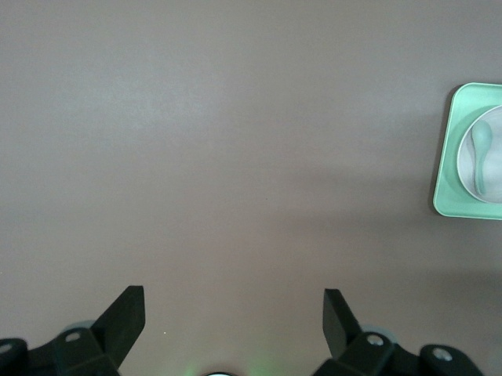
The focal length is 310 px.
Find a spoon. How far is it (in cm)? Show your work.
Location: (481, 135)
Edges: (481, 120), (481, 194)
Apparent size = 194 - 120 = 74 px
Physical size ~ 14.9 cm
Depth = focal length * physical size / apparent size = 310 * 14.9 / 74 = 62.4 cm
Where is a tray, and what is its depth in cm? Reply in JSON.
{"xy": [474, 98], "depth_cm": 58.8}
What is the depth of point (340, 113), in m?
0.593
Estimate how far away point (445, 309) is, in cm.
67.1
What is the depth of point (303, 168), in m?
0.611
